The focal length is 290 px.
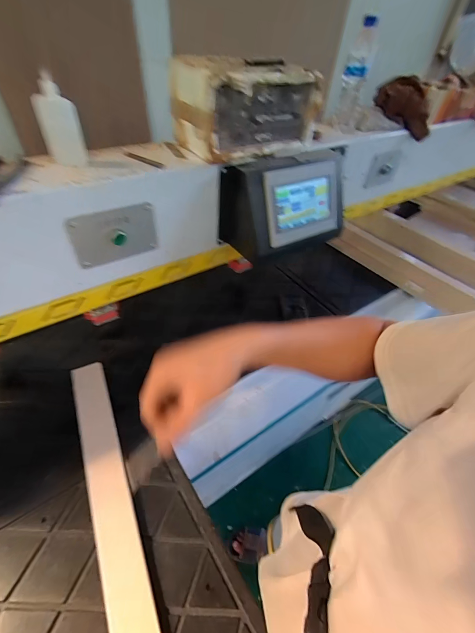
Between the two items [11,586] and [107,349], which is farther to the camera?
[107,349]

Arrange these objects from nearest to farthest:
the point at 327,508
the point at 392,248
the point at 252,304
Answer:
the point at 327,508 → the point at 252,304 → the point at 392,248

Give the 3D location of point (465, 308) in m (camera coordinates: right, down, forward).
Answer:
(0.816, -0.027, 1.042)

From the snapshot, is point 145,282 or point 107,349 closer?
point 145,282

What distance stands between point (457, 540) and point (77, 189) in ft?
1.913

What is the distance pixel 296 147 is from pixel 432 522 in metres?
0.676

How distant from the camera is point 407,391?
34.0 cm

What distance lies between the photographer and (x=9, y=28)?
933 millimetres

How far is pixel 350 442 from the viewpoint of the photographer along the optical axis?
150.7 cm

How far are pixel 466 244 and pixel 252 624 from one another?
146.0 centimetres

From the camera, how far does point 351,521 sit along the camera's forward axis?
0.293 meters

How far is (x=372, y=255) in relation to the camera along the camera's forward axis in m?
1.147

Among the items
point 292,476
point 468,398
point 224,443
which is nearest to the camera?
point 468,398

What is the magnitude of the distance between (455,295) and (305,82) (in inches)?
34.98

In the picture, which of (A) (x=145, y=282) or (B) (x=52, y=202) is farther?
(A) (x=145, y=282)

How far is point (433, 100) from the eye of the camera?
85.8 centimetres

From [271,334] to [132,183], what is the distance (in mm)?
355

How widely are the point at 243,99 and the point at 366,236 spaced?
32.82 inches

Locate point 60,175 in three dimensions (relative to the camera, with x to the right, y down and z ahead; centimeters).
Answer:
(-28.7, -22.8, 47.2)

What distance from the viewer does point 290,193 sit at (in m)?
0.622

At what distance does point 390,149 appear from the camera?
2.761ft

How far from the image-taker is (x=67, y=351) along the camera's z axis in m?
0.790

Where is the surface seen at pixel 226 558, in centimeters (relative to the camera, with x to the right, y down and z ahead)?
(-2.0, 42.2, 50.9)
